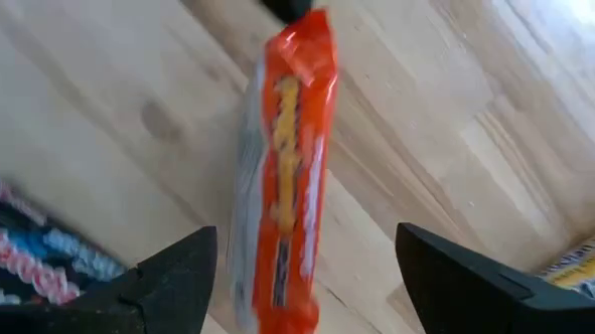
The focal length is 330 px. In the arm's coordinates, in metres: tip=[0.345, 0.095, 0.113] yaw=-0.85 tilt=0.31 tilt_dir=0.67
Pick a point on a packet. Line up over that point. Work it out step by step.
Packet: at (288, 172)
Spot straight below the gripper: (305, 227)
Offset right in the image ≈ -0.006 m
Offset up in the image ≈ 0.022 m
Image right, in the arm's axes = (cos(yaw), sin(yaw)) = (cos(-0.85), sin(-0.85)) = (0.660, -0.751)
Image up, in the arm's axes = (-sin(yaw), cos(yaw)) = (0.751, 0.660)
Move = offset right * image right + offset up * image up = -0.006 * (0.660, -0.751) + 0.022 * (0.751, 0.660) = (0.013, 0.019) m
New position = tip + move = (0.345, 0.095) + (0.013, 0.019) = (0.358, 0.114) m
Distance to move = sqrt(0.013^2 + 0.019^2) = 0.023 m
Lined up to begin with (within 0.02 m)? 0.023 >= 0.02, so no
